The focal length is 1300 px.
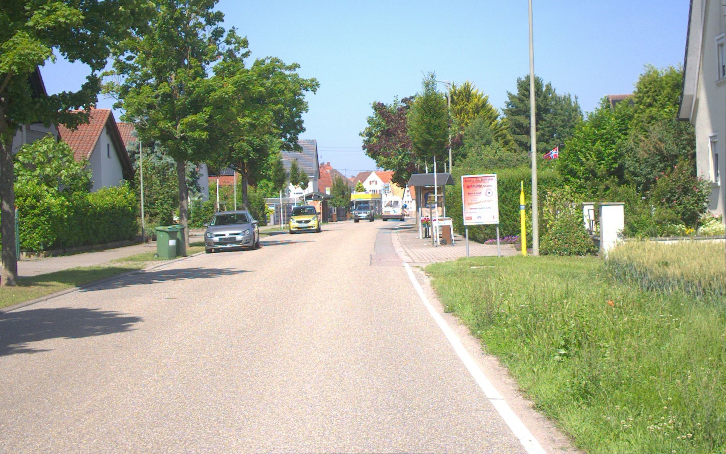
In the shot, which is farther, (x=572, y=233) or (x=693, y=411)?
(x=572, y=233)

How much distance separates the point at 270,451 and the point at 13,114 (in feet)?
63.1

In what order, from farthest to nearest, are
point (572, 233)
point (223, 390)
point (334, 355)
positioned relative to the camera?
point (572, 233) → point (334, 355) → point (223, 390)

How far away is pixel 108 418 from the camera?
9245 mm

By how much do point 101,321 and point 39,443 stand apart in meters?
9.88

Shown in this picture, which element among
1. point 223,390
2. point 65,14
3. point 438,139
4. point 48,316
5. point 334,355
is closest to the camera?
point 223,390

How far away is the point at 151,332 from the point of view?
1590 cm

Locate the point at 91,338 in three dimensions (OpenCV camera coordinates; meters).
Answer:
(-3.22, 1.38, 15.50)

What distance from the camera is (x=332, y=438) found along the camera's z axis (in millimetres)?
8549

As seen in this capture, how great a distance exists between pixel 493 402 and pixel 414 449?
211cm

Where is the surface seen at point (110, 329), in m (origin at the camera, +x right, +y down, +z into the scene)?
(-3.21, 1.36, 16.62)

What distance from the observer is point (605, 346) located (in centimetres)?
1119

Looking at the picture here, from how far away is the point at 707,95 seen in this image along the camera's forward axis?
1555 inches

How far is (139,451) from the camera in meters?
8.01

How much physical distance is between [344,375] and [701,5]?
29350 mm

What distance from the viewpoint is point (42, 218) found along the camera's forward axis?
43276mm

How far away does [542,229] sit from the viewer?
36.8m

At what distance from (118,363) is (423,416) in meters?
4.39

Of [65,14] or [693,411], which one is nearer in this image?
[693,411]

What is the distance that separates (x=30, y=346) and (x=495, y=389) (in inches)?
250

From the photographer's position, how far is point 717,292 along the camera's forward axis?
15.9 m

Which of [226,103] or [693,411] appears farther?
[226,103]

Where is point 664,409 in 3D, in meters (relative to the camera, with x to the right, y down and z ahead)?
(1.98, 1.21, 8.43)
